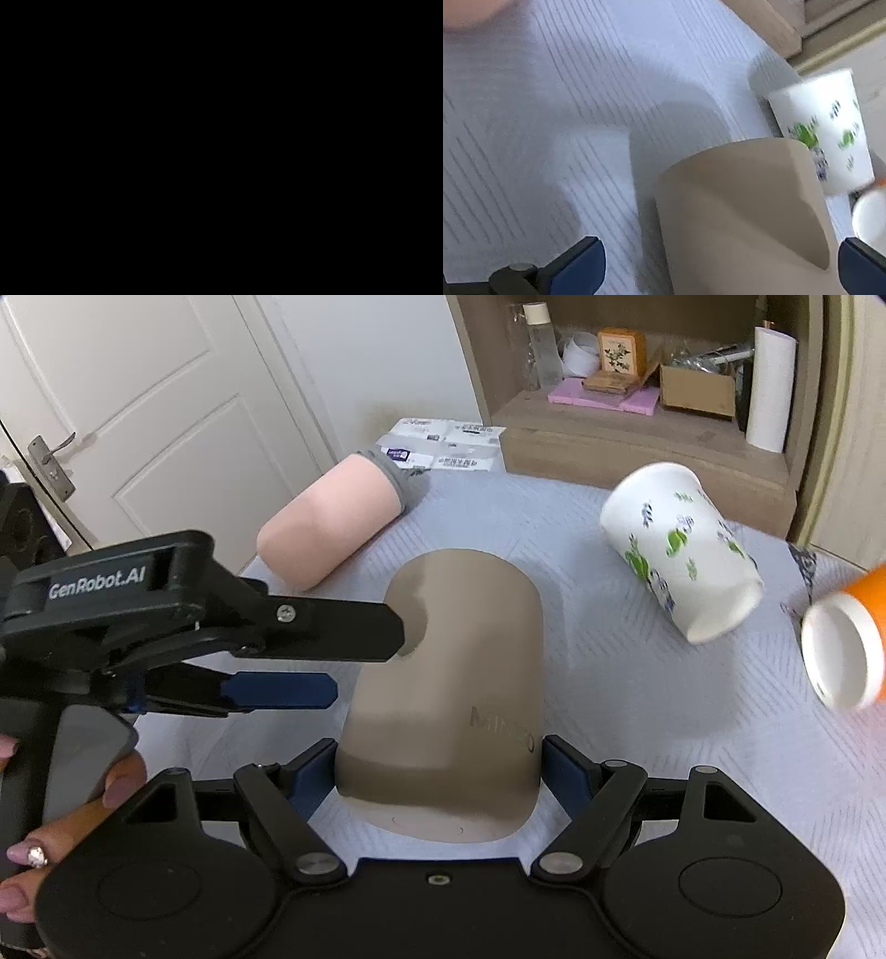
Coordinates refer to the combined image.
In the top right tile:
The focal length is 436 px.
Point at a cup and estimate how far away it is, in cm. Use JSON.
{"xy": [748, 243], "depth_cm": 14.9}
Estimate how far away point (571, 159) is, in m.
0.18
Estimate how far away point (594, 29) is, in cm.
21.5
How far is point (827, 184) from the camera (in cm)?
28.4
